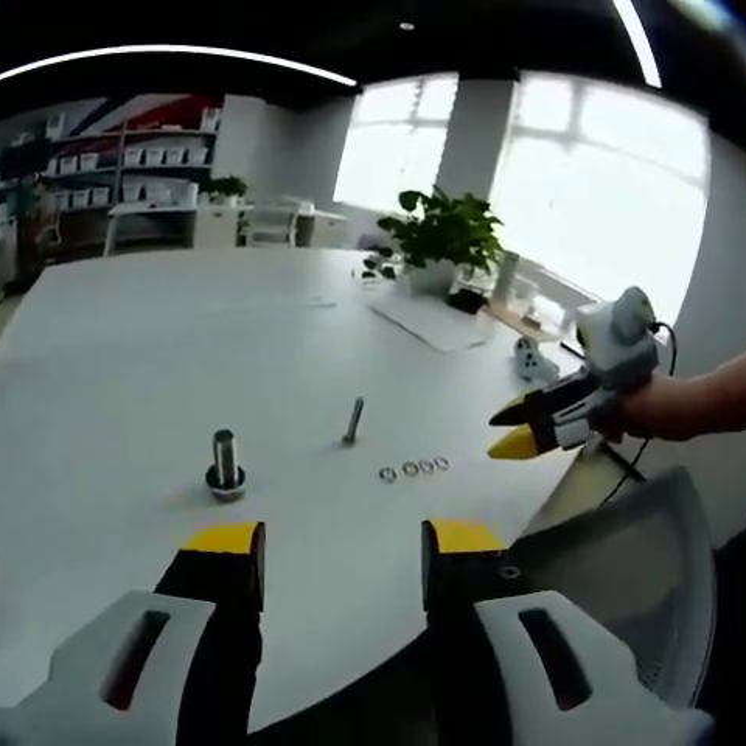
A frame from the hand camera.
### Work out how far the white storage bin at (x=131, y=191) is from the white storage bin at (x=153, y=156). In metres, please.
0.611 metres

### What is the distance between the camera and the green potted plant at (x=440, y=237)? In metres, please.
0.910 metres

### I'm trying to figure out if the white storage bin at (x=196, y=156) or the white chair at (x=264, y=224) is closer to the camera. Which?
the white chair

